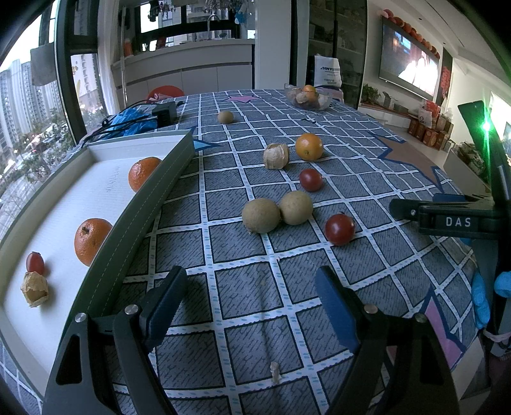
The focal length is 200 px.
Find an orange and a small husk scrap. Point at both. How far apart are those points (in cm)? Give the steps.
Orange: pixel (141, 170), depth ≈ 15.8 cm
Small husk scrap: pixel (275, 156), depth ≈ 19.4 cm
Offset across the image ≈ 12.8 cm
Depth offset = 19.4 - 15.8 = 3.6 cm
Distance = sqrt(offset across the image^2 + depth offset^2) = sqrt(12.8^2 + 3.6^2) = 13.3 cm
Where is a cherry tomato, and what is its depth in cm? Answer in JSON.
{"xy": [339, 228], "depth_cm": 12.8}
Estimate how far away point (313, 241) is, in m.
0.141
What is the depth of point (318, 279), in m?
0.106
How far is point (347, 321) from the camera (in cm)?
6.5
